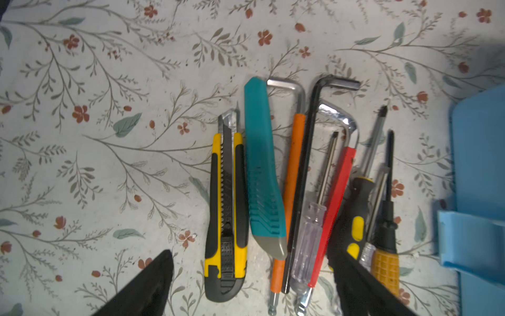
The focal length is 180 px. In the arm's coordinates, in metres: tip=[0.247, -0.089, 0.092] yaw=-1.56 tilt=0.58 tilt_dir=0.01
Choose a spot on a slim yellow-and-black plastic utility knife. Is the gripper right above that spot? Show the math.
Slim yellow-and-black plastic utility knife: pixel (228, 225)
Going straight down, the gripper lands at: (251, 226)
Error right in the picture ≈ -0.020 m
Error up in the picture ≈ 0.001 m
Picture right, in the arm's axes = (cos(yaw), sin(yaw)) = (cos(-1.56), sin(-1.56)) = (0.011, -1.000)
Picture up, in the arm's axes = (-sin(yaw), cos(yaw)) = (1.000, 0.011)
Move = error right × picture right + error up × picture up = -0.020 × (0.011, -1.000) + 0.001 × (1.000, 0.011) = (0.001, 0.020) m
Goal = tip + move = (0.247, -0.089) + (0.001, 0.020) = (0.248, -0.069) m
Distance to move = √(0.001² + 0.020²) = 0.02002 m
Lined up (within 0.02 m)? 0.02002 ≥ 0.02, so no
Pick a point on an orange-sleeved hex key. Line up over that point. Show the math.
Orange-sleeved hex key: pixel (276, 82)
Going straight down, the gripper lands at: (251, 226)
Error right in the picture ≈ 0.026 m
Error up in the picture ≈ 0.132 m
Picture right, in the arm's axes = (cos(yaw), sin(yaw)) = (cos(-1.56), sin(-1.56)) = (0.011, -1.000)
Picture up, in the arm's axes = (-sin(yaw), cos(yaw)) = (1.000, 0.011)
Move = error right × picture right + error up × picture up = 0.026 × (0.011, -1.000) + 0.132 × (1.000, 0.011) = (0.132, -0.025) m
Goal = tip + move = (0.247, -0.089) + (0.132, -0.025) = (0.379, -0.114) m
Distance to move = √(0.132² + (-0.025)²) = 0.134 m
Lined up already (within 0.02 m)? 0.134 ≥ 0.02, so no
